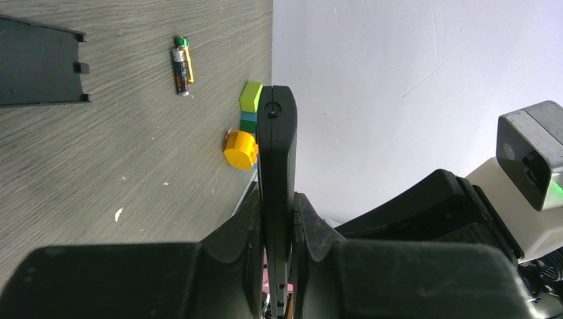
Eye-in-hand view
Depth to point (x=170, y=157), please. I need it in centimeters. about 27.8 centimeters
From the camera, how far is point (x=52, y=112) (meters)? about 0.153 meters
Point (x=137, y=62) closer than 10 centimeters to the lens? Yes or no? no
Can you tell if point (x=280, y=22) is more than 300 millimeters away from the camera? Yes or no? yes
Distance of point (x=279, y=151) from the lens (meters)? about 0.089 meters
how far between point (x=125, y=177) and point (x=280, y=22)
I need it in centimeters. about 52.6 centimeters
